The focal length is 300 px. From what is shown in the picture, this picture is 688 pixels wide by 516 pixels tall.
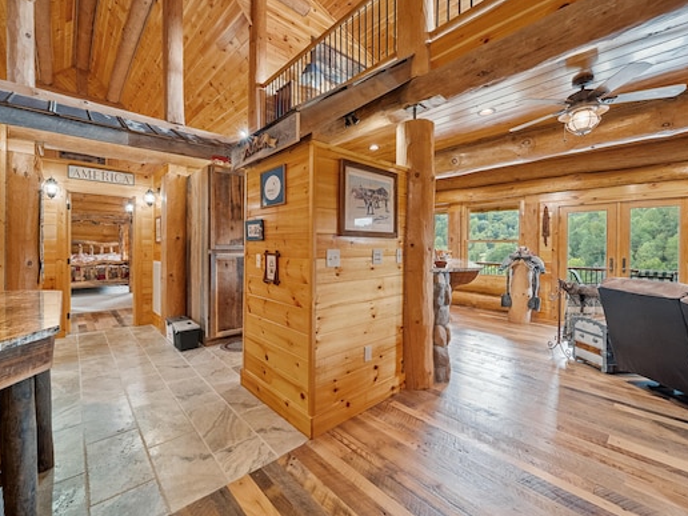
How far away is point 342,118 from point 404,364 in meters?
2.69

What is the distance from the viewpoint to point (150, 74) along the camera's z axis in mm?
5977

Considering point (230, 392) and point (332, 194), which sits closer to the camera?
point (332, 194)

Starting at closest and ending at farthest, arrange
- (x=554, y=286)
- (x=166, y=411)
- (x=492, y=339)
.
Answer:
1. (x=166, y=411)
2. (x=492, y=339)
3. (x=554, y=286)

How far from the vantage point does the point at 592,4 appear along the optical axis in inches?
79.4

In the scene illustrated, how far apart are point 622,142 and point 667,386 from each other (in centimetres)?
273

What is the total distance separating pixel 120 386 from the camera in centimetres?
271

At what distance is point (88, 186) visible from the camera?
169 inches

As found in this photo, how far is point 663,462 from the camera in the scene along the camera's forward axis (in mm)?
2047

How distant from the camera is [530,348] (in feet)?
13.5

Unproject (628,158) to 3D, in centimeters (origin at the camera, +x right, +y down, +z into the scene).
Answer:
(409, -147, 470)

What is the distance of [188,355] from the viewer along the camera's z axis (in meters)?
3.55

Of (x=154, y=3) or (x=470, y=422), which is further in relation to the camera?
(x=154, y=3)

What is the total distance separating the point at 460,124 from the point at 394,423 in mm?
3497

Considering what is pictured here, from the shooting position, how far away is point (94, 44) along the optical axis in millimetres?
6211

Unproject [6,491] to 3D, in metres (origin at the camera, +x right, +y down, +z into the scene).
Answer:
(-1.30, 0.89, 1.09)

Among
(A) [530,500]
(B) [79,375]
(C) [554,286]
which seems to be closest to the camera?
(A) [530,500]

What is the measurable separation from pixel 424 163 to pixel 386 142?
96.4 inches

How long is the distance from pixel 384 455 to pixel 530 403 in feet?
4.89

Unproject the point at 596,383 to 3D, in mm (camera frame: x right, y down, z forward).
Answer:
(2392, 1191, 3157)

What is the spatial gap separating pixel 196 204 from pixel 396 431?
3.61m

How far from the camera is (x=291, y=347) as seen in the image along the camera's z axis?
2.27 m

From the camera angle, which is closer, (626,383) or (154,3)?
(626,383)
